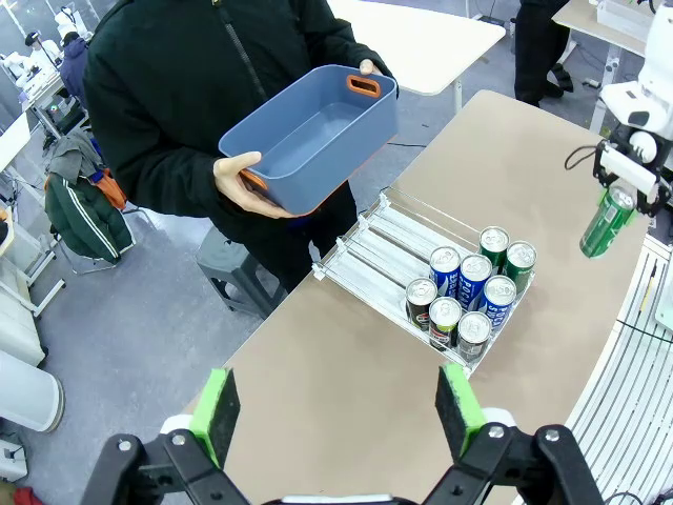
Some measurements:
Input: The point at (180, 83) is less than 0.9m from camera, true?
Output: Yes.
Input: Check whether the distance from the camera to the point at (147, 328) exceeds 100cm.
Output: Yes.
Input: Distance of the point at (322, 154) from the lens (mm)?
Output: 527mm.
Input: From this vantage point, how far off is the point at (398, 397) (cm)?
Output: 63cm.
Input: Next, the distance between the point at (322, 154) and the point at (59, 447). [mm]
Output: 2295mm.
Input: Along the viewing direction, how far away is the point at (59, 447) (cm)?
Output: 157cm.
